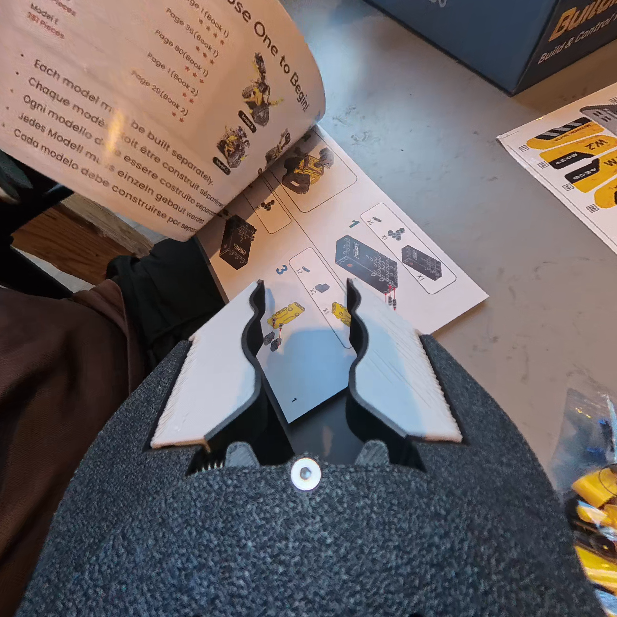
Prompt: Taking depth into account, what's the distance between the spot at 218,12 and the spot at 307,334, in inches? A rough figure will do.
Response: I'd say 6 inches.

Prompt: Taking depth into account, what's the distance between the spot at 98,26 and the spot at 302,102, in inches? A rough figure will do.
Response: I'd say 4 inches.

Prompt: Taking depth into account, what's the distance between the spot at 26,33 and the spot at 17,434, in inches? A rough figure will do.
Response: I'd say 9 inches.

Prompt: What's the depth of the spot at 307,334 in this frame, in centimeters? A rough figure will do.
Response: Looks like 15 centimeters.

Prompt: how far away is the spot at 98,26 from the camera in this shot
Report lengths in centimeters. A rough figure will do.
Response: The depth is 11 centimeters.

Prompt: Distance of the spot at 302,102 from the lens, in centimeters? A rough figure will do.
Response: Roughly 16 centimeters from the viewpoint.

